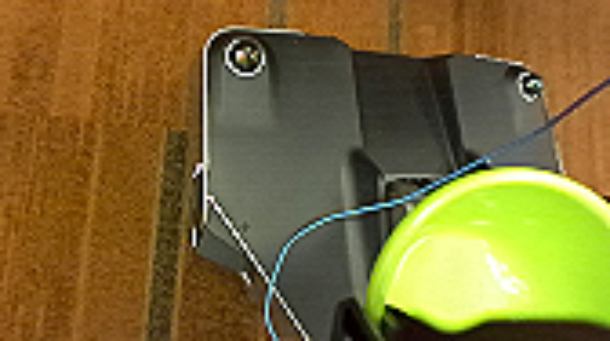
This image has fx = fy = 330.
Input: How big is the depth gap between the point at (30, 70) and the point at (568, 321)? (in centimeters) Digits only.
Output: 52.6
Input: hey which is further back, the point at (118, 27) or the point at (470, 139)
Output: point at (118, 27)
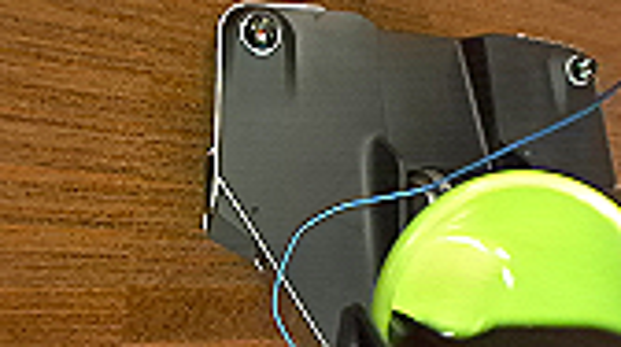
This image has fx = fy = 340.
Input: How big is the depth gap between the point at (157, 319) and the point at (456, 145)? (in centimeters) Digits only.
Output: 12.0
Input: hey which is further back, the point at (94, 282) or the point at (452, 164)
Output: point at (94, 282)
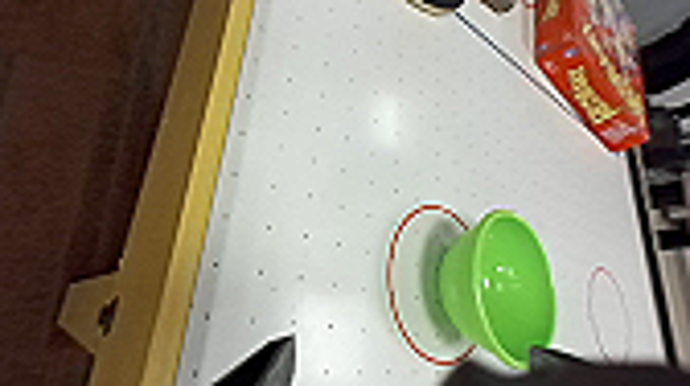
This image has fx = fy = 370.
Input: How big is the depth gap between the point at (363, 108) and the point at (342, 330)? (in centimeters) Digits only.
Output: 5.8
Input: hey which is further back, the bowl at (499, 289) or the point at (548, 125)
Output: point at (548, 125)
